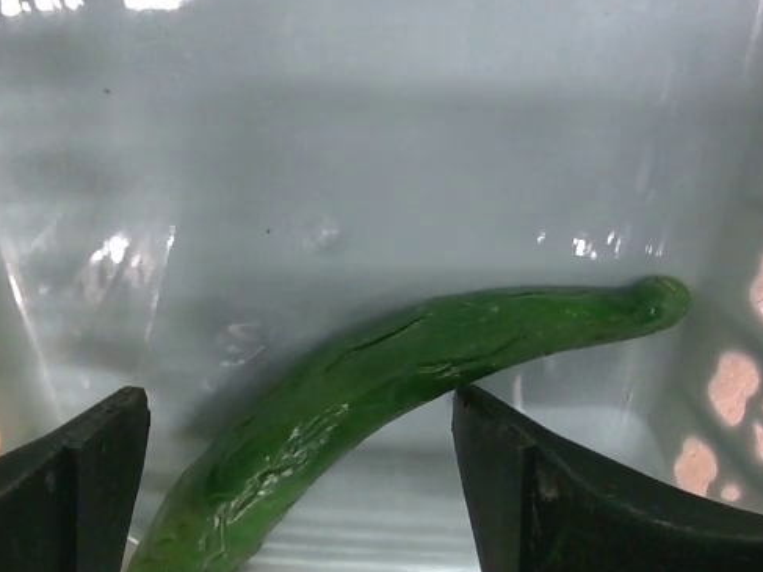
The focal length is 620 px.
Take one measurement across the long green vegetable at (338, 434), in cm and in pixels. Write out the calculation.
Real span ≈ 12.9 cm
Edges: (127, 569), (571, 287)
Span in the image = √((571 − 127)² + (569 − 287)²) = 526 px
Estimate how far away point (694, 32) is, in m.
0.10
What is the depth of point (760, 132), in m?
0.11
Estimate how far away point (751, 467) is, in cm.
11.4
